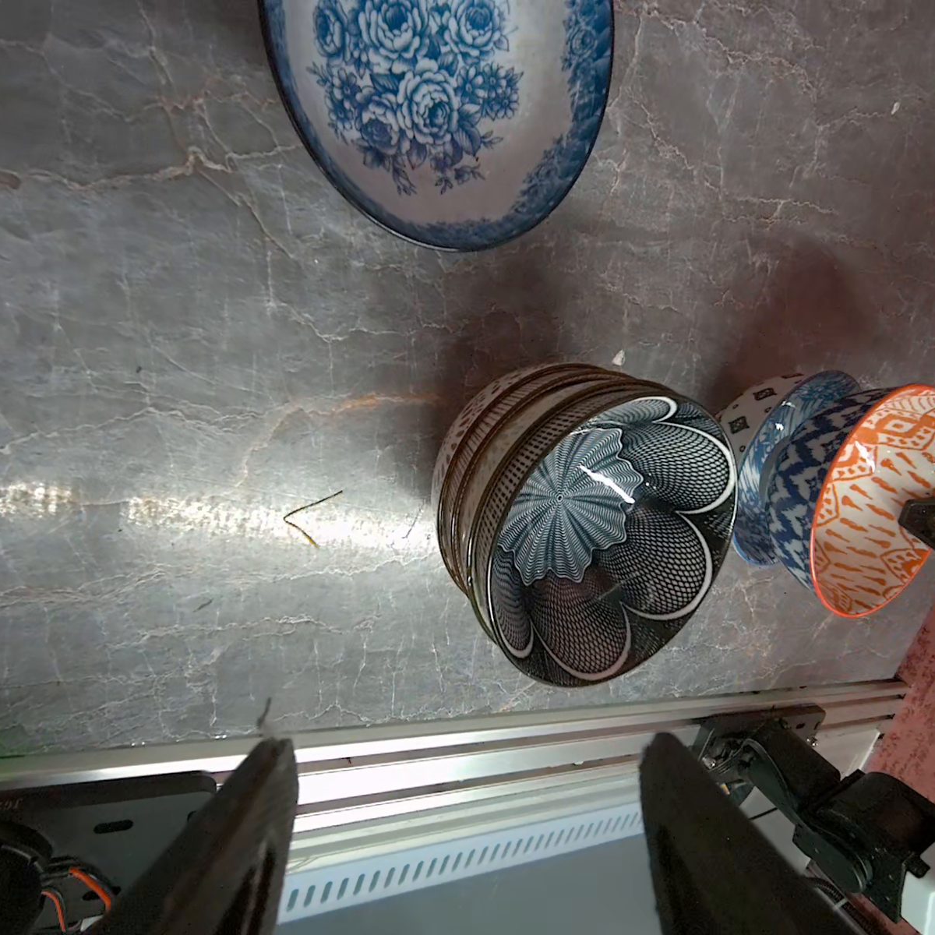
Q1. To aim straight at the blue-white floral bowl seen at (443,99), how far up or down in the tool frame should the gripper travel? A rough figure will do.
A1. Up: 12 cm.

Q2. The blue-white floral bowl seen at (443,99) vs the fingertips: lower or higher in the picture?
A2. Higher.

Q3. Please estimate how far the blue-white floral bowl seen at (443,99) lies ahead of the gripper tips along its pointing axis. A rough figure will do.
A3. 19 cm.

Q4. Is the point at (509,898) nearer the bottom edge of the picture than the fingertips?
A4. Yes.

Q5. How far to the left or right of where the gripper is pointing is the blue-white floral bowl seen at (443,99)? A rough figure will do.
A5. Left: 1 cm.

